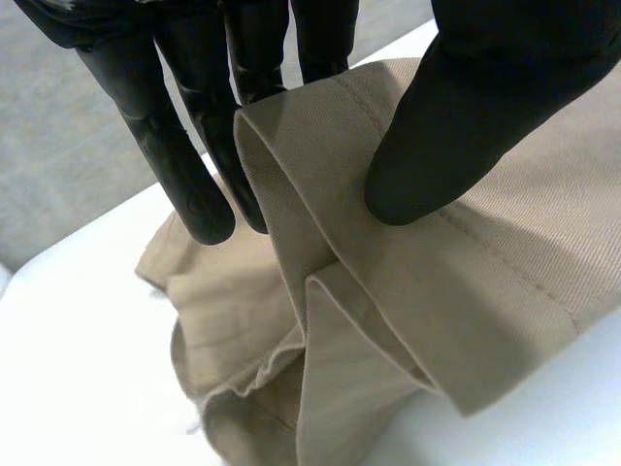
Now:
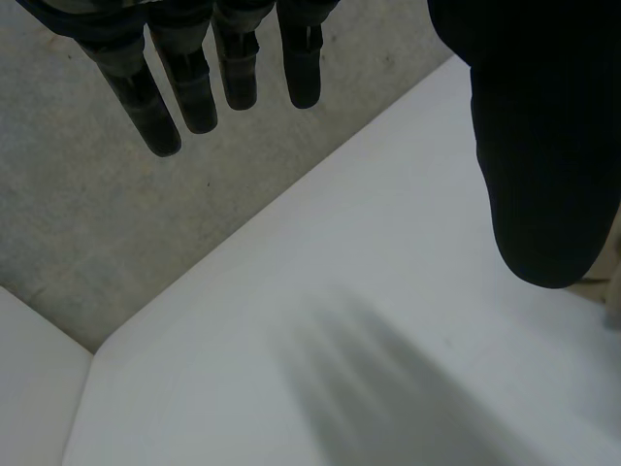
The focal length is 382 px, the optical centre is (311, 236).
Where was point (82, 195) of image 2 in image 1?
[15, 105]
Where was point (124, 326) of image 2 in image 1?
[51, 249]
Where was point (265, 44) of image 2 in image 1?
out of view
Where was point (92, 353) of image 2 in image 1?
[12, 273]
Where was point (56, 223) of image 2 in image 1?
out of view
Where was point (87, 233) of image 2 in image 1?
[18, 147]
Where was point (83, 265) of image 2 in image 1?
[10, 180]
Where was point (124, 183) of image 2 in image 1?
[64, 100]
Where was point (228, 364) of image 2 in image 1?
[152, 281]
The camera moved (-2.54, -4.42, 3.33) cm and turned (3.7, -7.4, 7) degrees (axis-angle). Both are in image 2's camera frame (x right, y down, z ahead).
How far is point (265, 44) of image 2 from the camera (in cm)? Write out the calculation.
Match in image 1: out of view, so can't triangulate
Depth by eye ~ 65.7 cm
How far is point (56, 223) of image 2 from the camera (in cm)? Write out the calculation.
Match in image 1: out of view, so can't triangulate
Depth by eye ~ 62.0 cm
